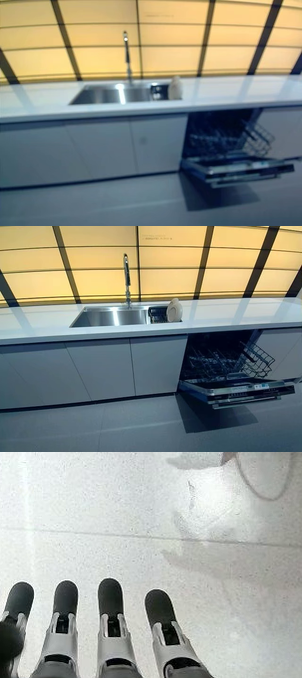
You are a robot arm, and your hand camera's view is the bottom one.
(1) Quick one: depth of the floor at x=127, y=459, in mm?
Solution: Somewhere near 674 millimeters.
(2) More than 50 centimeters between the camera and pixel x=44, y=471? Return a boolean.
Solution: true
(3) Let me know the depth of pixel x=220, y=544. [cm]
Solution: Roughly 69.6 centimeters from the viewpoint.
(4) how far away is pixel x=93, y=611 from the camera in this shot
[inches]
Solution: Roughly 32.0 inches from the viewpoint.
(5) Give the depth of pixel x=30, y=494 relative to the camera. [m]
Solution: Approximately 0.742 meters.
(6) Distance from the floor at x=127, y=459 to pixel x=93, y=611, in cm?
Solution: approx 39.2 centimeters
